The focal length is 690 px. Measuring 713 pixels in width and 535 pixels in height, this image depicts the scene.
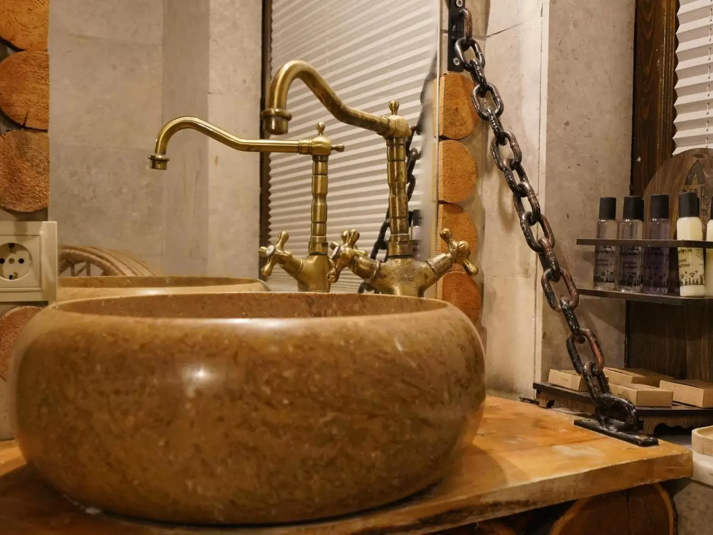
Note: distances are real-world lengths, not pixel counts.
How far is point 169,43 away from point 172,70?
5 cm

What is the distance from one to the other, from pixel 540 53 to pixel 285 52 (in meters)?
0.48

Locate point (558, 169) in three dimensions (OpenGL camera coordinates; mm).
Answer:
(334, 162, -1132)

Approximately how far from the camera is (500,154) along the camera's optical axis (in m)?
1.17

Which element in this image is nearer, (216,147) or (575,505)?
(575,505)

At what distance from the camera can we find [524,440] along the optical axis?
2.78 ft

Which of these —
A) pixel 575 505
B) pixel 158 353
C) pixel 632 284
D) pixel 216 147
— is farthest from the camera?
pixel 216 147

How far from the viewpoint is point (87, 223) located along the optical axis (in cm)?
112

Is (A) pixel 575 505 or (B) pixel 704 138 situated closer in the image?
(A) pixel 575 505

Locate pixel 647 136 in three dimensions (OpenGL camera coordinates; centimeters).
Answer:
(50, 23, -118)

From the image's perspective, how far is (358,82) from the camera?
4.42ft

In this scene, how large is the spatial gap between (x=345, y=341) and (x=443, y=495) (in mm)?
205

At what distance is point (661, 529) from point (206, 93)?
39.2 inches

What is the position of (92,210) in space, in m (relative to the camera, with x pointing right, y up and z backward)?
(-0.43, 0.09, -1.12)

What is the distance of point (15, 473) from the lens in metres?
0.68

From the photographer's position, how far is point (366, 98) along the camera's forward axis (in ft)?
4.38

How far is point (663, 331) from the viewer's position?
1.12 meters

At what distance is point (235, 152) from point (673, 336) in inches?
33.3

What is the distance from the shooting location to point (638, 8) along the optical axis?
1197 millimetres

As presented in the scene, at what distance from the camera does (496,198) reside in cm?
121

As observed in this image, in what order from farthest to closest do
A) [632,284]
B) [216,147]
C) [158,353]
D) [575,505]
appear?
1. [216,147]
2. [632,284]
3. [575,505]
4. [158,353]

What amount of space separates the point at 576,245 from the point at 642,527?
0.49 meters

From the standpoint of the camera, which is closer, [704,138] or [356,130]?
[704,138]
